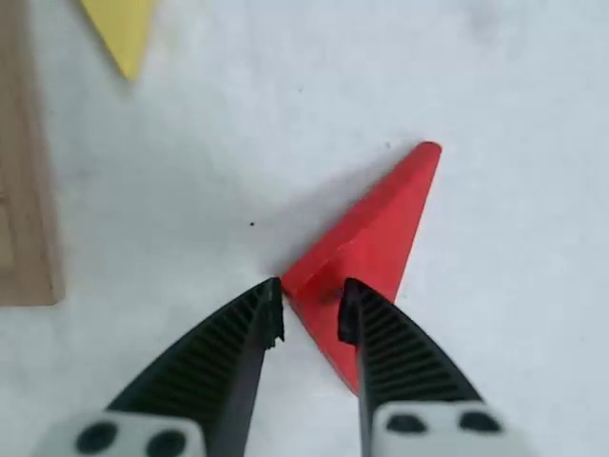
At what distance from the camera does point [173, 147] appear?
14.0 centimeters
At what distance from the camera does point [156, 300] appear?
15.3 centimeters
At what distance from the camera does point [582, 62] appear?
13.8 centimeters
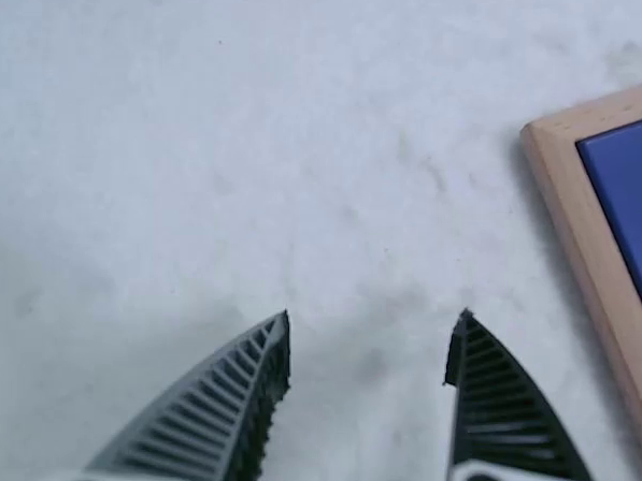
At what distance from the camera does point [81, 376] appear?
15.7 centimeters
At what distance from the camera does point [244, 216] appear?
15.9 centimeters
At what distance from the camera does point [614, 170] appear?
14.0 centimeters
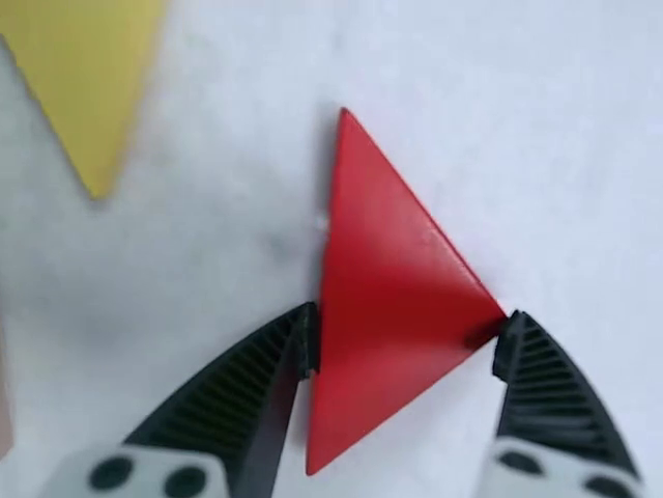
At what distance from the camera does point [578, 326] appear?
13.1 centimeters
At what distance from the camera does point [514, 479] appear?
7.0 centimeters
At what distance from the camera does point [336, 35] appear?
11.1 centimeters
